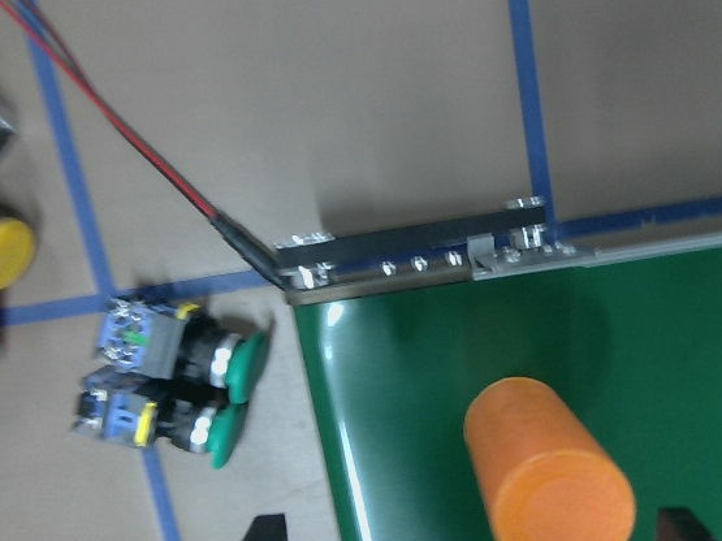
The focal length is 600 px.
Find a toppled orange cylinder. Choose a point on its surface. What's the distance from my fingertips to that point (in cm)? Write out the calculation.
Where the fingertips would meet: pixel (466, 523), depth ≈ 16.0 cm
Toppled orange cylinder: pixel (560, 501), depth ≈ 20.0 cm
Ahead = object depth - fingertip depth = 20.0 - 16.0 = 4.0 cm
Right of the fingertips ≈ 3.4 cm
Down from the fingertips ≈ 0.7 cm
Total distance = √(ahead² + right² + down²) = √(4.0² + 3.4² + 0.7²) = 5.3 cm
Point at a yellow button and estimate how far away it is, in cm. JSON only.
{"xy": [16, 234], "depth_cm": 30.2}
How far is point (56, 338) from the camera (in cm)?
33.5
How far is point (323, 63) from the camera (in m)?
0.307
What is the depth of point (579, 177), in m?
0.320
